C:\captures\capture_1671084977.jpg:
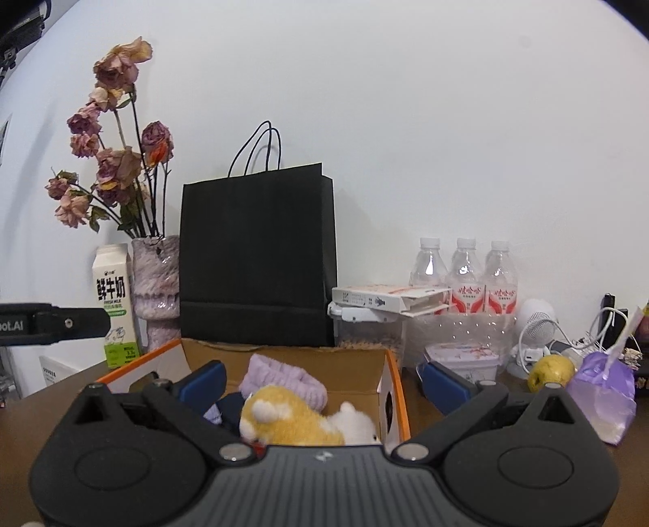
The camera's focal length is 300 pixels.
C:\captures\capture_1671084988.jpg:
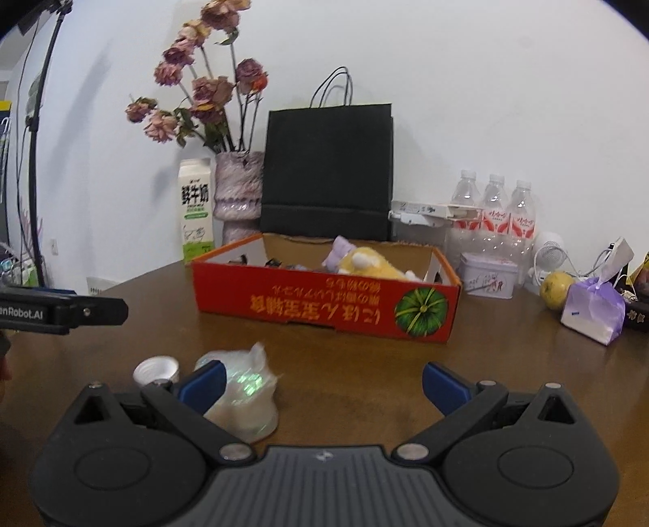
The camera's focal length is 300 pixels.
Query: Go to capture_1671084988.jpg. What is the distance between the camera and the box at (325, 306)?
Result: about 34.5 cm
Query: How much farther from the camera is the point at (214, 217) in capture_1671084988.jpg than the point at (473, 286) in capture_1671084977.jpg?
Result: 17.8 cm
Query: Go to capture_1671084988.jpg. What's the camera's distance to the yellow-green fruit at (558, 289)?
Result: about 40.3 cm
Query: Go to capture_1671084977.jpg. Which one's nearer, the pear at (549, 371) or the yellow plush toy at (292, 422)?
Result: the yellow plush toy
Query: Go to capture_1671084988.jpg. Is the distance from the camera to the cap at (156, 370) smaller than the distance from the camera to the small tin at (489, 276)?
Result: yes
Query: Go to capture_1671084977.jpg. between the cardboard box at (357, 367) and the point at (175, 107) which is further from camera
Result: the point at (175, 107)
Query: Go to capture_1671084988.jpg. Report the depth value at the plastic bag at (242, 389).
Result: about 16.8 cm
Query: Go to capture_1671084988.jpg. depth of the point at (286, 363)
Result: about 28.8 cm
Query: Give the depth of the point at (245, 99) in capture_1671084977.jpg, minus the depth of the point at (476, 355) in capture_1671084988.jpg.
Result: 21.4 cm
